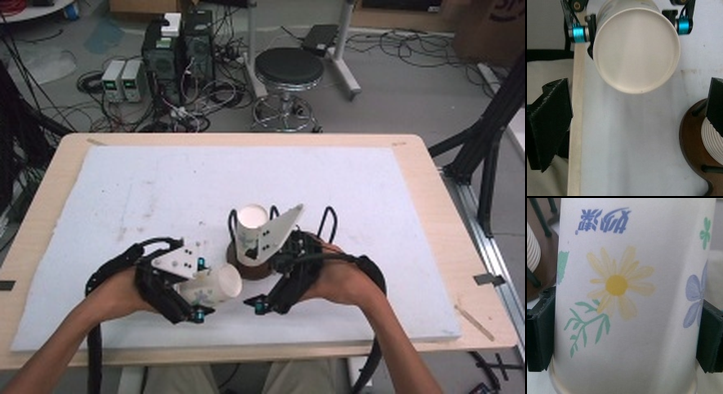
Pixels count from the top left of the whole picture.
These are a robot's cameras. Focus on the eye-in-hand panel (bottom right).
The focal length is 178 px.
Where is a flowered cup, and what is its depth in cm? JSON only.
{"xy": [622, 284], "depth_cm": 4.7}
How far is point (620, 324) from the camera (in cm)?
4.9
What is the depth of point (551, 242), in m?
0.202
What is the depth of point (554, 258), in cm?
19.5
